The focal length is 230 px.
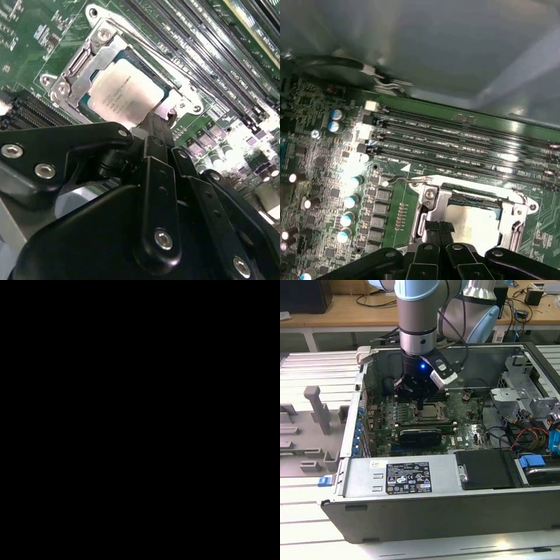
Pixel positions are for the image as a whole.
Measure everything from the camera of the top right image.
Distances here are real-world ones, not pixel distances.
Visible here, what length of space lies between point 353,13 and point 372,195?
0.131 metres

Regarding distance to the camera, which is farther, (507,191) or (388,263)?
(507,191)

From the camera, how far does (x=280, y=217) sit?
0.180m

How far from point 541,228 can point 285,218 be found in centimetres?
20.3

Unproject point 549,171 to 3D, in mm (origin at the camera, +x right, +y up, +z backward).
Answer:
(99, -24, -175)

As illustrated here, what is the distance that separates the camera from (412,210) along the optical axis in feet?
0.592

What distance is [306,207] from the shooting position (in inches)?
6.63

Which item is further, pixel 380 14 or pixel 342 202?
pixel 342 202

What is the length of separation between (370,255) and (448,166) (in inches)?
3.72

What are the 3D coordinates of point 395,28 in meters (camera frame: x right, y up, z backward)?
(-0.009, 0.042, -0.087)

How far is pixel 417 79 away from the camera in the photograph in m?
0.145

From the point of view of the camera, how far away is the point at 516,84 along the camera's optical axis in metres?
0.109

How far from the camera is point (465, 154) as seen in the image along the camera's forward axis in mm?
179

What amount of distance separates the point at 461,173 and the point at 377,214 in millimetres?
72

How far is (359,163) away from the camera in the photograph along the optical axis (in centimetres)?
18.1

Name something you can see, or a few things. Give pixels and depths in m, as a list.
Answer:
- cpu [471, 217]: 0.172 m

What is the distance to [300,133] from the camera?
181mm
